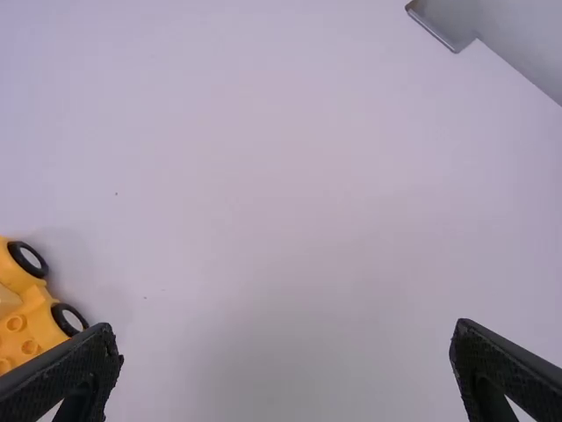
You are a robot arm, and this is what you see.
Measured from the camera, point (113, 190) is 23.6 centimetres away.
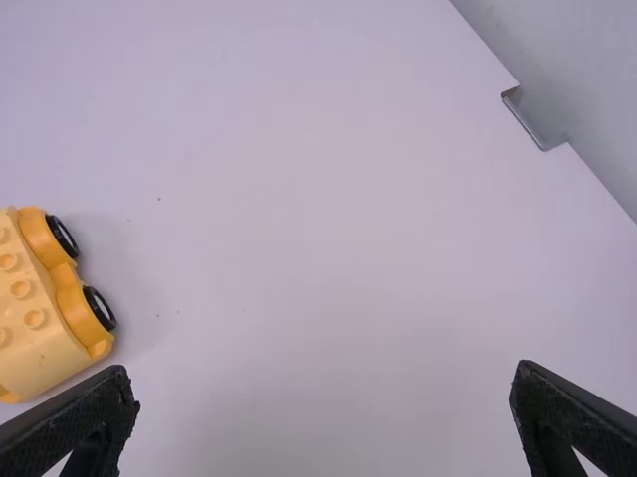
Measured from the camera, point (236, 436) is 20.8 centimetres away.
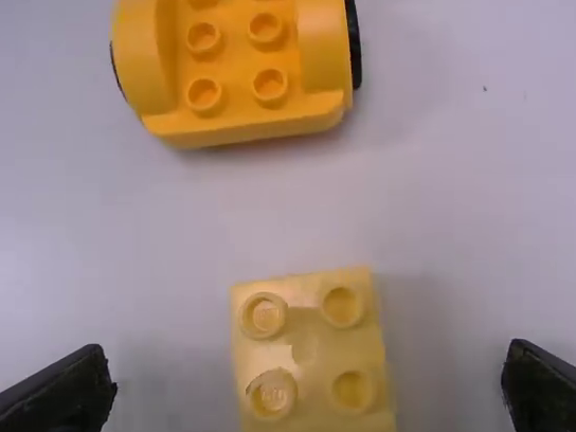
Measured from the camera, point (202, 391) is 10.7 centimetres away.
